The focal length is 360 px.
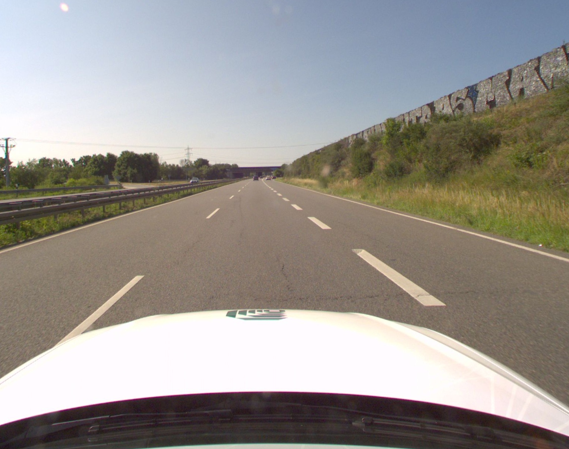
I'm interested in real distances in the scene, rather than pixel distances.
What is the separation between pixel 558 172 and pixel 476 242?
7.62m

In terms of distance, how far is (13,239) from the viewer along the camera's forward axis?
902 cm

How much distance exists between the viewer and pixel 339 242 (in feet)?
27.5

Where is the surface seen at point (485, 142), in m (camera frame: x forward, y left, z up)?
(20.11, -10.69, 4.43)

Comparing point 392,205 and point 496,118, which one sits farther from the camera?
point 496,118

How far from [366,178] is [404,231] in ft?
80.9

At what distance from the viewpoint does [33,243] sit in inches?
339

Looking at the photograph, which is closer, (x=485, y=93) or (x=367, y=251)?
(x=367, y=251)

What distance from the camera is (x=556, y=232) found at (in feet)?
27.3

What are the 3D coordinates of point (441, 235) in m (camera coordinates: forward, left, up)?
(9.45, -3.80, -0.21)

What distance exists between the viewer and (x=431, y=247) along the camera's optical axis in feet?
26.0

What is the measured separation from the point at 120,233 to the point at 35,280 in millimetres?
4676

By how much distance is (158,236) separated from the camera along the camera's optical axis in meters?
9.46

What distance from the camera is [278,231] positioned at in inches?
398

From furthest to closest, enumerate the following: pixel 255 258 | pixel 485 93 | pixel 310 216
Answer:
pixel 485 93
pixel 310 216
pixel 255 258

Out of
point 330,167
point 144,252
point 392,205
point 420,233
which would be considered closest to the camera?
point 144,252

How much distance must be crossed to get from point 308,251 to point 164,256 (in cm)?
286

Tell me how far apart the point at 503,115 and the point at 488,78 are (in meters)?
4.68

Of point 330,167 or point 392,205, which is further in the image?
point 330,167

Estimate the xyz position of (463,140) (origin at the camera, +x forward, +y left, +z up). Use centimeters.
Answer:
(1968, -938, 445)

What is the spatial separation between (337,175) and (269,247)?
3898 cm

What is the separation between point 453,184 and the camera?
63.5 feet

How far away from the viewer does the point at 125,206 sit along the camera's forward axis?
19293 millimetres
